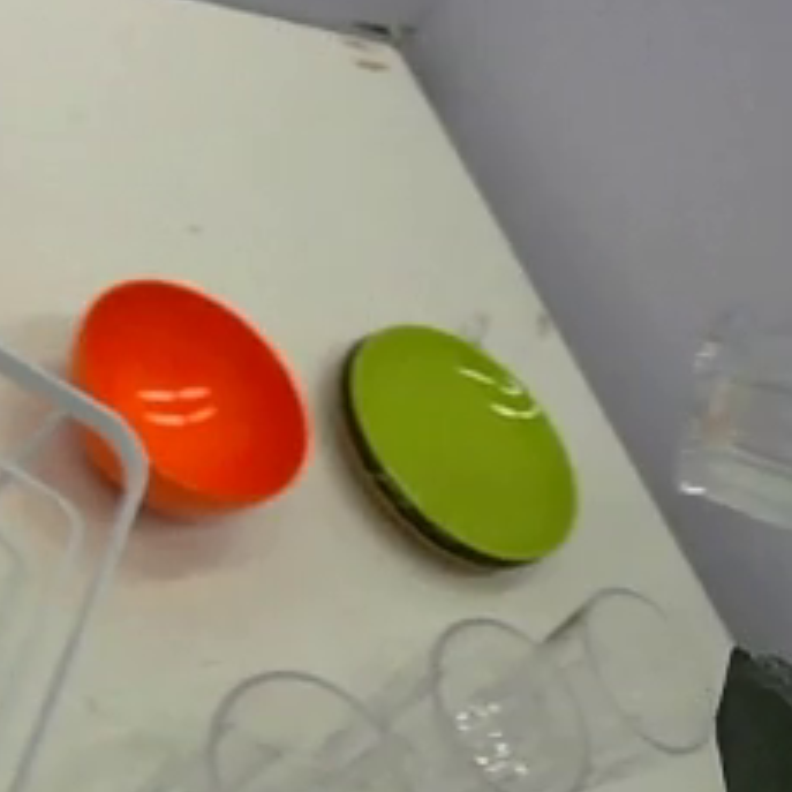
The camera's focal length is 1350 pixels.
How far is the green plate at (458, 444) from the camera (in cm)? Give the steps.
Actual size ≈ 15.1 cm
Edge pixels: (360, 344), (558, 543)
Size in pixels = sqrt((558 - 360)^2 + (543 - 344)^2) = 281 px
Depth = focal length * actual size / size in pixels = 1350 * 15.1 / 281 = 72.5 cm
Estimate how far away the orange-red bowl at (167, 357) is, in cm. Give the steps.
Actual size ≈ 11.0 cm
Edge pixels: (124, 284), (258, 502)
Size in pixels = sqrt((258 - 124)^2 + (502 - 284)^2) = 256 px
Depth = focal length * actual size / size in pixels = 1350 * 11.0 / 256 = 58.0 cm
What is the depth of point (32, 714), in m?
0.506
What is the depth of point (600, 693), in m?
0.633
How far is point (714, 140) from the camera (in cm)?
87.5
